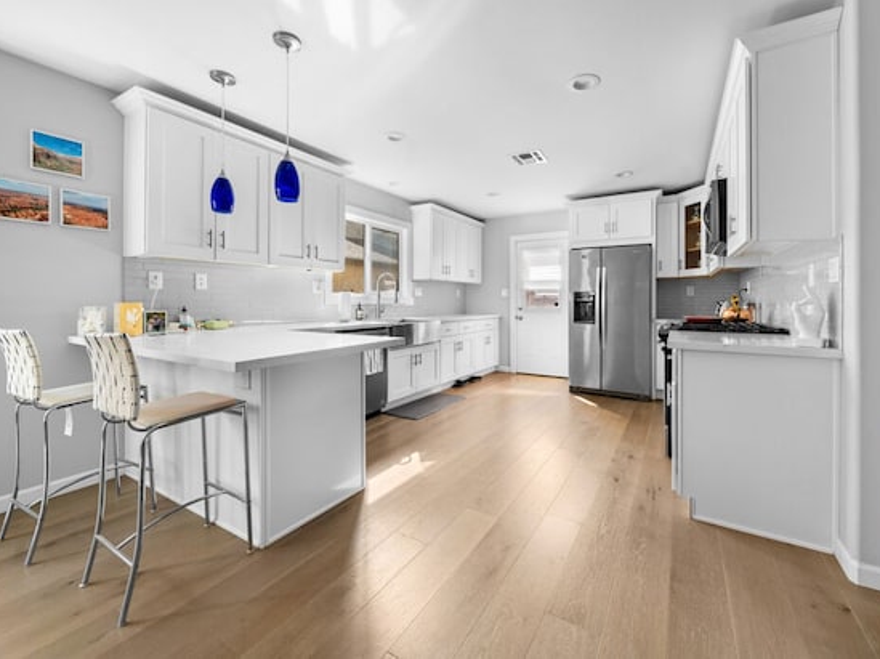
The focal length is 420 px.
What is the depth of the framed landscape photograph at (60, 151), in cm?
235.5
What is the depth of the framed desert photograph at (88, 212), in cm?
245.7
